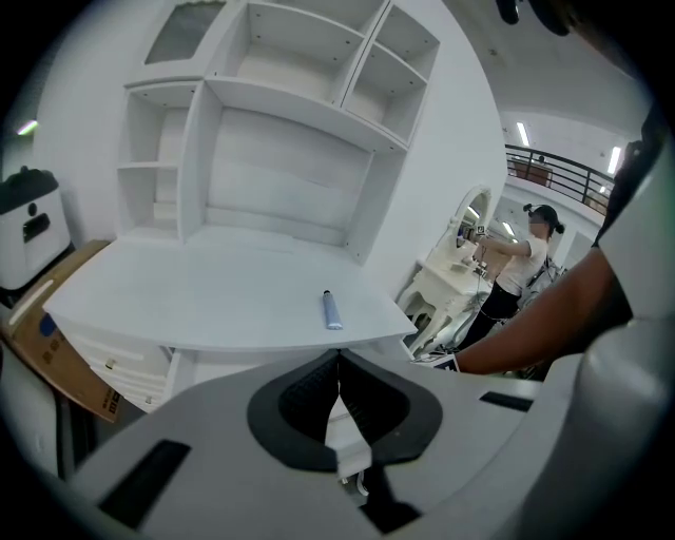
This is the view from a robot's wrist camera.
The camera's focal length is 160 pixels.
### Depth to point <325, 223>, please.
About 79.0 centimeters

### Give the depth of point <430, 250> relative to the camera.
About 122.7 centimeters

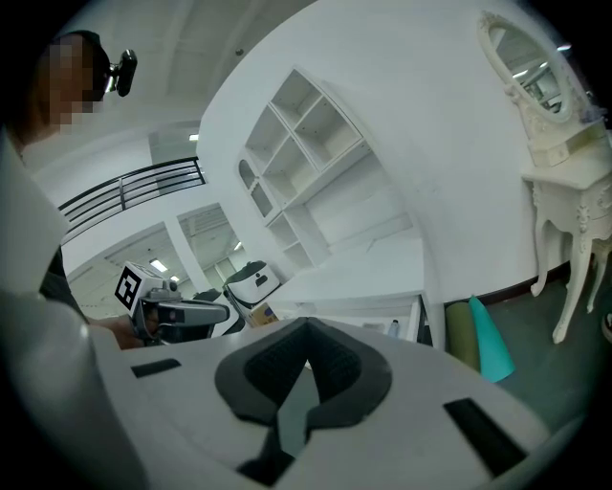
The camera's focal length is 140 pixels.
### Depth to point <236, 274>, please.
About 157.5 centimeters

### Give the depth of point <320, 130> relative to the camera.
About 80.6 centimeters

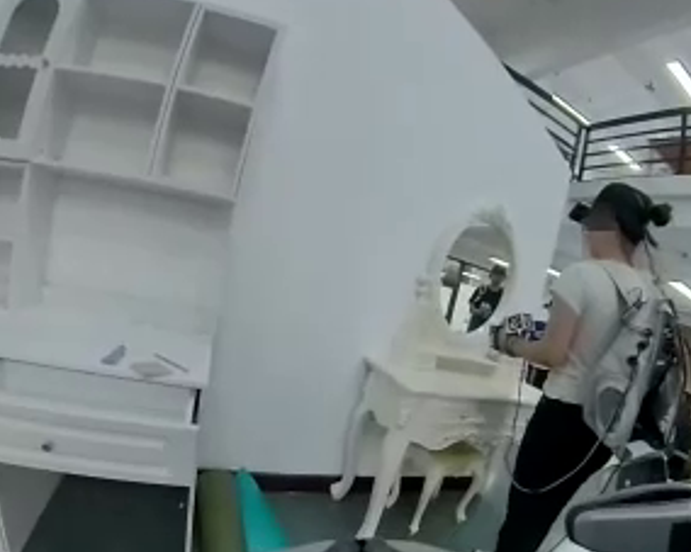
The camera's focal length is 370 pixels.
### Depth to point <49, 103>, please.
About 102.9 centimeters

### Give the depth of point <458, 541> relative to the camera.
About 143.8 centimeters

